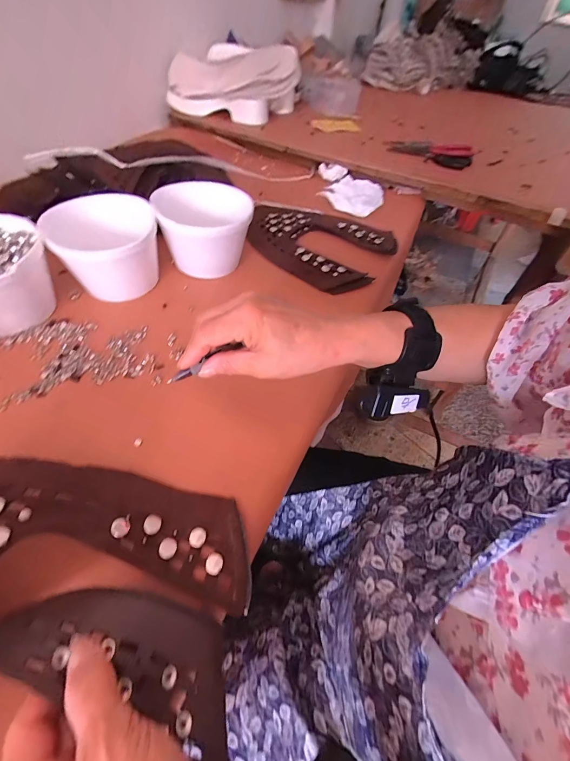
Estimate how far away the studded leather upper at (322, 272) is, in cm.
51.6
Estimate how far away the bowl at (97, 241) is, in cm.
39.5
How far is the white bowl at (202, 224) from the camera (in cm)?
43.8
